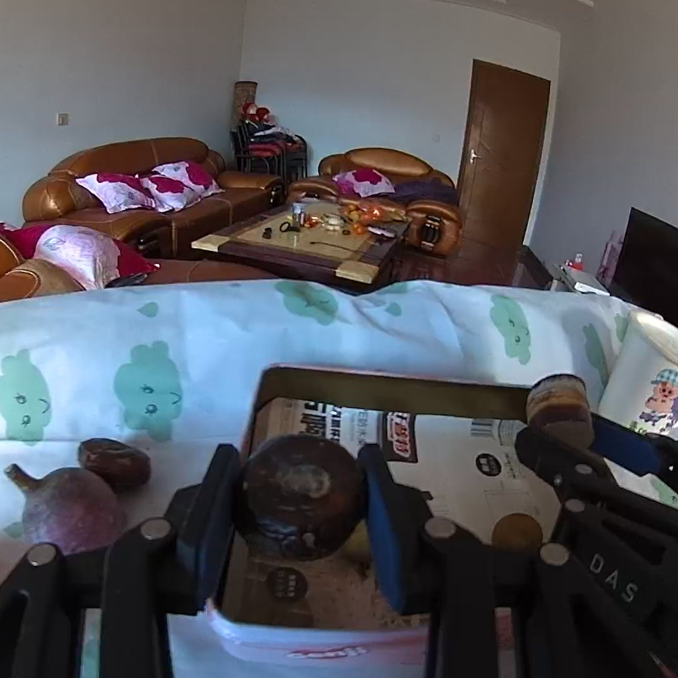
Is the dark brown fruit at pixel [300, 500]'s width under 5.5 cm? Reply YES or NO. YES.
